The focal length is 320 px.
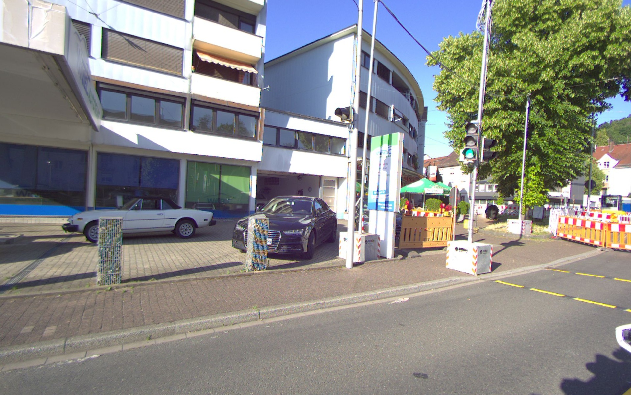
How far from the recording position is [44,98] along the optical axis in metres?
9.99

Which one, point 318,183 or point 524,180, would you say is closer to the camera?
point 524,180

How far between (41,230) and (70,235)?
1425mm

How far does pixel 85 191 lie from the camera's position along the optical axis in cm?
1401

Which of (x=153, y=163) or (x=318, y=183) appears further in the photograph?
(x=318, y=183)

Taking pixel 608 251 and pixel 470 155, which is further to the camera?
pixel 608 251

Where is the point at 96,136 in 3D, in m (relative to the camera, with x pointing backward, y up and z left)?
(-13.60, 2.54, 9.29)

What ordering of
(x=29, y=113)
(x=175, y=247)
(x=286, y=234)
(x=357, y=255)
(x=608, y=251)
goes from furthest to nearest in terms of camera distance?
(x=29, y=113), (x=608, y=251), (x=175, y=247), (x=357, y=255), (x=286, y=234)

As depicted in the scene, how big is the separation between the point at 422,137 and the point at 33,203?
126 feet

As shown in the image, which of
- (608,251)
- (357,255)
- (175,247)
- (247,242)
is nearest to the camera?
(247,242)

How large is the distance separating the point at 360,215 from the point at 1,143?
1429 cm

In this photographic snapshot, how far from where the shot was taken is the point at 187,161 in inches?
637

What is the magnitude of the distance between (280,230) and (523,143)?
1460 centimetres

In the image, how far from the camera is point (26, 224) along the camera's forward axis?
1138cm

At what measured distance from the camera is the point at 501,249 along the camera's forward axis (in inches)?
414

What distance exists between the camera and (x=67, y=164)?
45.1 ft

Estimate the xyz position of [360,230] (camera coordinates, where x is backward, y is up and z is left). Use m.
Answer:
(-8.81, -0.79, -1.16)

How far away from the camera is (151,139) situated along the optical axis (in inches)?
576

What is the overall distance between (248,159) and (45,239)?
1016 centimetres

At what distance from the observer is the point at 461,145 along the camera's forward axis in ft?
24.2

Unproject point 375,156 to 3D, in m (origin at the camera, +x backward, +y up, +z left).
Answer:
(-8.52, 1.09, -1.52)

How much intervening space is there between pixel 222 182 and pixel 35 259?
11.0 meters

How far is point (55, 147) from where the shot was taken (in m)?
13.5
